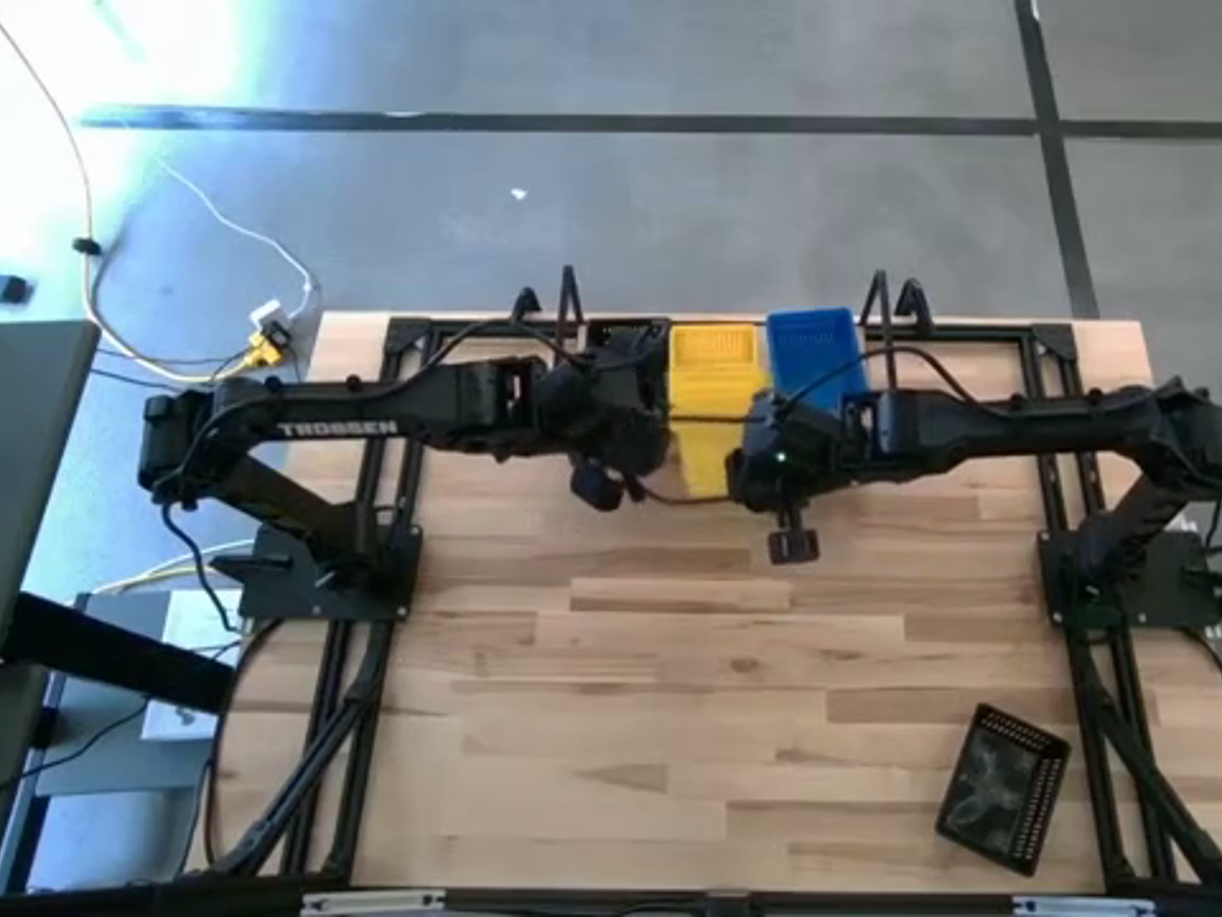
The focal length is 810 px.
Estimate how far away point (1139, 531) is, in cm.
82.5
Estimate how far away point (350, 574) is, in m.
0.91
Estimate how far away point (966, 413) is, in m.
0.69
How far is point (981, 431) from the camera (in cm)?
68.3
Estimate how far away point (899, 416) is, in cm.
70.0
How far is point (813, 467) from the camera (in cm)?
73.8
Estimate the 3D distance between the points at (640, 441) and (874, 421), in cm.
22.3
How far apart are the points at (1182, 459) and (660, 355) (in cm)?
46.8
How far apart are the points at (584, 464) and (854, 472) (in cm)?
29.7
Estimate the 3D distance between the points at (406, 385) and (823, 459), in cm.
37.0
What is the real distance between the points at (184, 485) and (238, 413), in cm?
8.3
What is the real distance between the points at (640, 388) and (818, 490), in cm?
21.0
